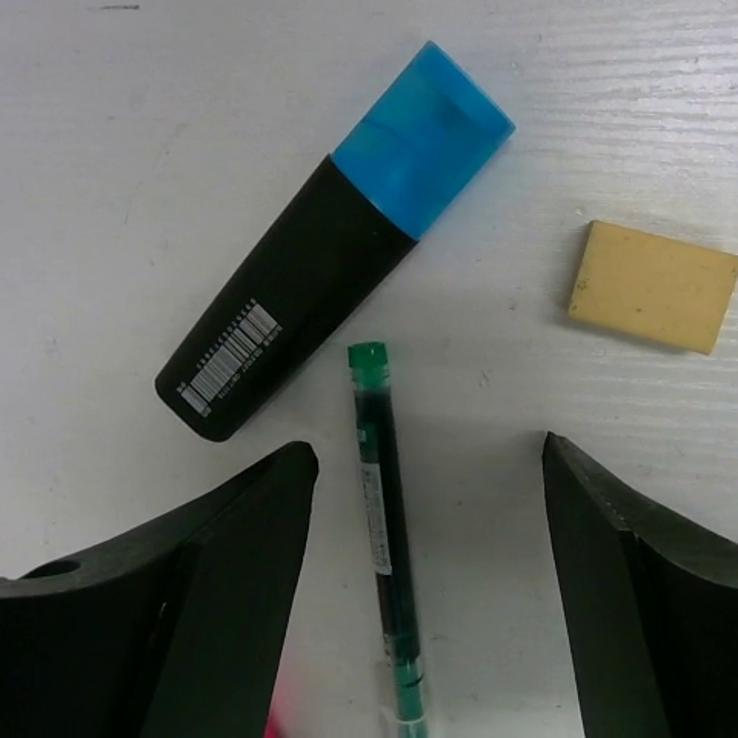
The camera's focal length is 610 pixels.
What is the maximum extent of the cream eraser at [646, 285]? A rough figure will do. 3 cm
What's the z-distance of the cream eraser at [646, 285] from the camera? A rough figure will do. 13 cm
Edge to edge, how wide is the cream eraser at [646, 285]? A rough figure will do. 2 cm
